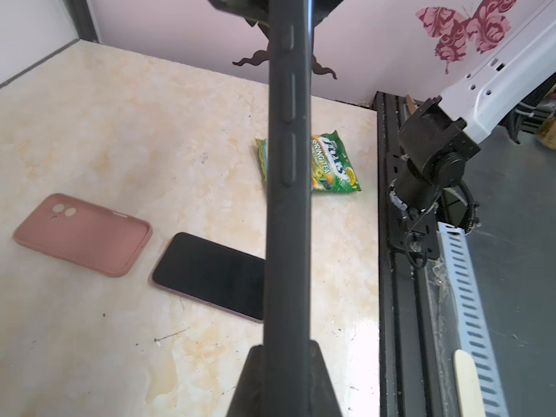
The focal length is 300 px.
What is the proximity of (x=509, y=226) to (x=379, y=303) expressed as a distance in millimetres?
270

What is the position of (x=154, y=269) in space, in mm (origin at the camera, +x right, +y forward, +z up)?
(-149, 362, -68)

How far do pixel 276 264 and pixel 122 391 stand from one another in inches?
12.01

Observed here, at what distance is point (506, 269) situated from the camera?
417mm

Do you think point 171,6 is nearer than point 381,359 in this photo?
No

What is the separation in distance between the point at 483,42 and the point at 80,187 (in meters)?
0.758

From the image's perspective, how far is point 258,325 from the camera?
1.104ft

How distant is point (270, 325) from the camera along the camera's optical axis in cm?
6.2

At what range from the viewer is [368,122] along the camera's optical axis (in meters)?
0.605

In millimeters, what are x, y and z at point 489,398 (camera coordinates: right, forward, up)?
(220, 316, -184)

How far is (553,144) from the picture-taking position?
600mm

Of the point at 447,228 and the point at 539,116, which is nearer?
the point at 447,228

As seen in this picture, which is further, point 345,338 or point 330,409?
point 345,338

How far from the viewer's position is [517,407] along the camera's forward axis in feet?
1.035

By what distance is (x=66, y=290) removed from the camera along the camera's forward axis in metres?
0.334

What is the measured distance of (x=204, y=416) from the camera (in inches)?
11.09

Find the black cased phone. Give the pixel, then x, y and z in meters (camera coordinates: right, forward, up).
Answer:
(287, 171), at (0.002, 0.065, 0.008)

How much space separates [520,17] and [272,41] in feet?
2.323
